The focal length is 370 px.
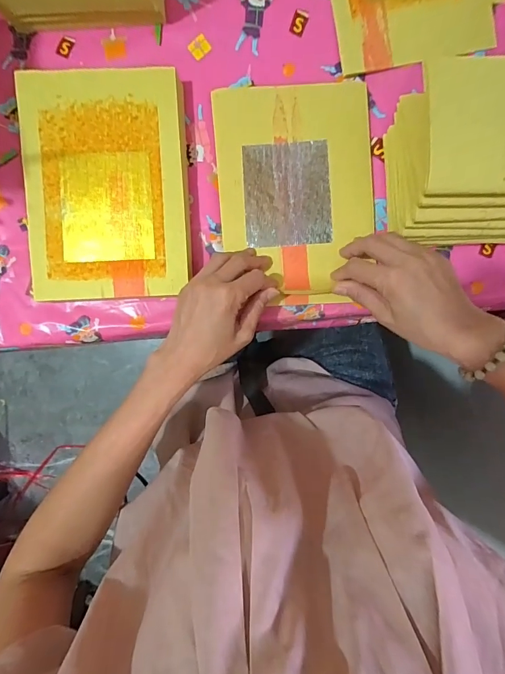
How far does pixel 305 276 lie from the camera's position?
39.7 cm

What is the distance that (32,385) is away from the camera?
1.169 meters

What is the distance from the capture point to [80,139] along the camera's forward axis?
37.3cm

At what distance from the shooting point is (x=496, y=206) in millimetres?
334

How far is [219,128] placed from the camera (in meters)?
0.391

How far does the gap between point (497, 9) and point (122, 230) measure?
0.459m

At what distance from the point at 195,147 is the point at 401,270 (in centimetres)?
25.6

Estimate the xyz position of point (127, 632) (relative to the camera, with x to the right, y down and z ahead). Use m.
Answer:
(-0.071, 0.168, 0.211)

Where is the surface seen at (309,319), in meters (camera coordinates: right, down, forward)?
(0.063, -0.020, 0.413)

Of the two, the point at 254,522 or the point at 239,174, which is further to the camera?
the point at 239,174

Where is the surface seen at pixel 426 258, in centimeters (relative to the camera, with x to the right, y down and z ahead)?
(15.1, -6.9, 32.2)

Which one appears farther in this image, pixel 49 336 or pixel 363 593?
pixel 49 336

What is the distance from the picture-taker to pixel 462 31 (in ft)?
1.287

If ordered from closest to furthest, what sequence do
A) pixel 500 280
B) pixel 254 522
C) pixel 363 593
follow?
pixel 363 593, pixel 254 522, pixel 500 280

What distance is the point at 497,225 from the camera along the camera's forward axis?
355mm

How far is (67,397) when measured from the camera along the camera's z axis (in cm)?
119.2

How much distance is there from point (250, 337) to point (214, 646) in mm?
238

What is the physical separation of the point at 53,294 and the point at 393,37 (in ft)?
1.471

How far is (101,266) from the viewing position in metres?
0.378

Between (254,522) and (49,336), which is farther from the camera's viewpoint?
(49,336)

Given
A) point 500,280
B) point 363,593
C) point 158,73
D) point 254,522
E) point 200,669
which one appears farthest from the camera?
point 500,280

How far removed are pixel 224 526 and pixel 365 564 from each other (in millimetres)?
81

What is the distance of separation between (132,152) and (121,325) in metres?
0.179
